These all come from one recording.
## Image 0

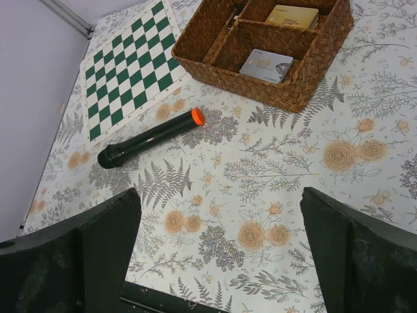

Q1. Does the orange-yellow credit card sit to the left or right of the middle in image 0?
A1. right

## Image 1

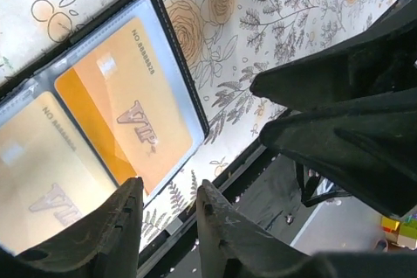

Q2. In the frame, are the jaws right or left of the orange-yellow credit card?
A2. right

